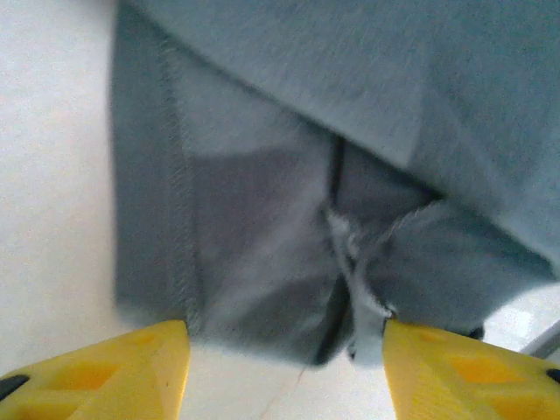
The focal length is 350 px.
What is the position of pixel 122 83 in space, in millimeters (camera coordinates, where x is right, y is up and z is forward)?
(-41, 33, 88)

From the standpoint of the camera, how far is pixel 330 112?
0.289ft

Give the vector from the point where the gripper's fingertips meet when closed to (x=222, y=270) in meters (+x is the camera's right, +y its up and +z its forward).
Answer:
(-0.018, 0.017, 0.006)

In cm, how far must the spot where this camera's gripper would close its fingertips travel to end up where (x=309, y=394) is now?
4.9

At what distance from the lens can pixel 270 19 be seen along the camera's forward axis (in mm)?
83

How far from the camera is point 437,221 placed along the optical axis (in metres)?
0.10

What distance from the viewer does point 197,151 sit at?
0.308ft

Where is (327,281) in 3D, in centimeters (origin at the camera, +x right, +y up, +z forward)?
(1.5, -2.3, 11.1)

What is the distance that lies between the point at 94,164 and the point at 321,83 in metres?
0.06

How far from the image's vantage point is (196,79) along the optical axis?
0.300ft

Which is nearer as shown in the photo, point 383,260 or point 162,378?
point 162,378

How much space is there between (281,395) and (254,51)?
0.11 metres

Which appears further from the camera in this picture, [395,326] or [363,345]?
[363,345]

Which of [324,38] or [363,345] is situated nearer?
[324,38]

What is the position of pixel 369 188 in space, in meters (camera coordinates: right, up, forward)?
(0.027, 0.006, 0.103)

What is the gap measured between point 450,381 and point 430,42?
7.5 centimetres

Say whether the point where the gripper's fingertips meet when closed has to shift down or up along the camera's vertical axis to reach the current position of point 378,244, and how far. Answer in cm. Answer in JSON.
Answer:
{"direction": "up", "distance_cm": 2.4}

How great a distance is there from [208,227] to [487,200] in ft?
0.24

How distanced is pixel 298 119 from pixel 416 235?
4.8 cm

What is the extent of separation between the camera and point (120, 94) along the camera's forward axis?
3.49 inches

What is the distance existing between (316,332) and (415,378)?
0.04 m

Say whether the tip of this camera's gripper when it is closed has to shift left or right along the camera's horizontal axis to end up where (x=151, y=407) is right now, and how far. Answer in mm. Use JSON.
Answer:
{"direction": "left", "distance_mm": 28}

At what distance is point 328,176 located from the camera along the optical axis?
0.340ft

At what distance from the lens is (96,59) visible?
0.09 meters

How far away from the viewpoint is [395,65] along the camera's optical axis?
0.08 metres
